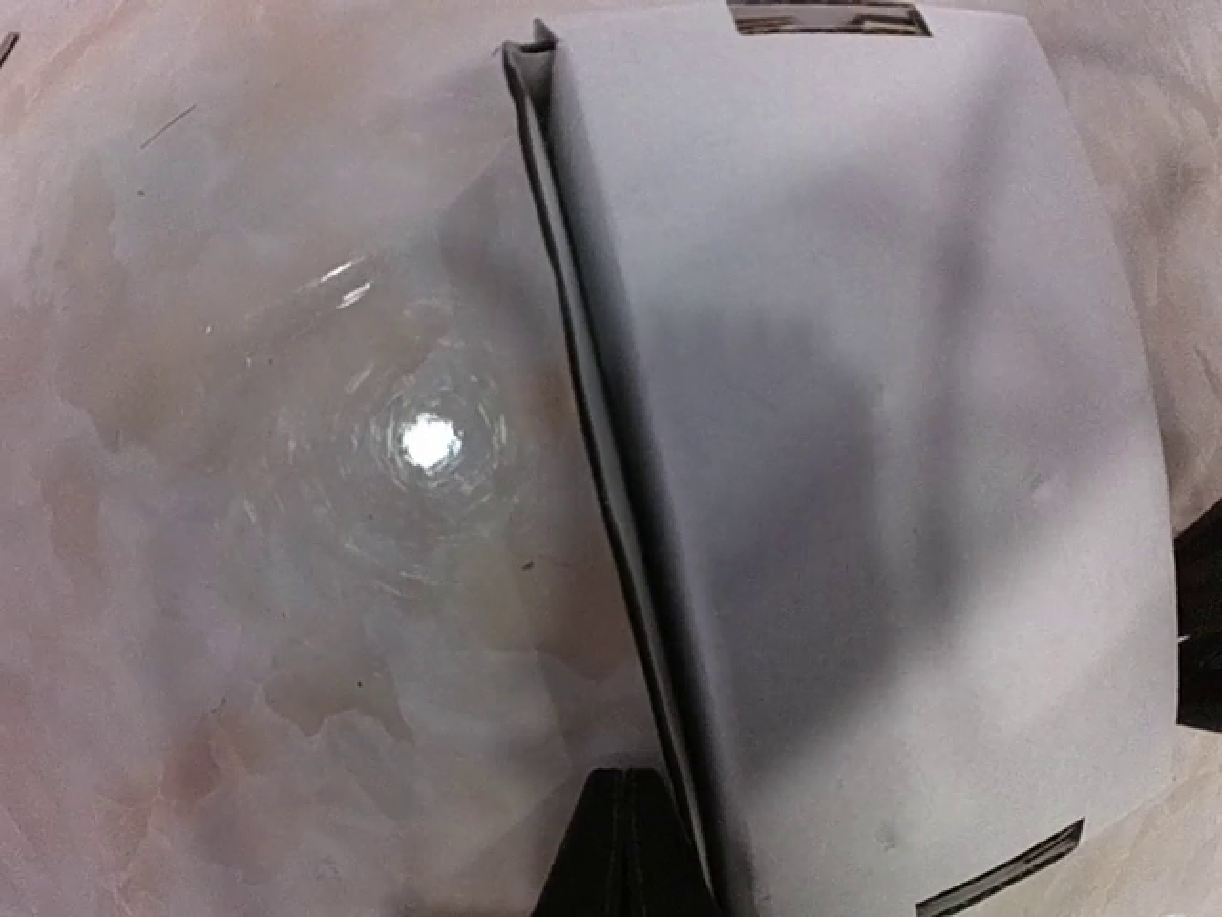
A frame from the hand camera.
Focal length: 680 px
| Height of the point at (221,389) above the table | 0.0 cm |
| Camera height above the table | 9.7 cm |
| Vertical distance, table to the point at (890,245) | 2.8 cm |
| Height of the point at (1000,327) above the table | 2.8 cm |
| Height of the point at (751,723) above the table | 2.7 cm |
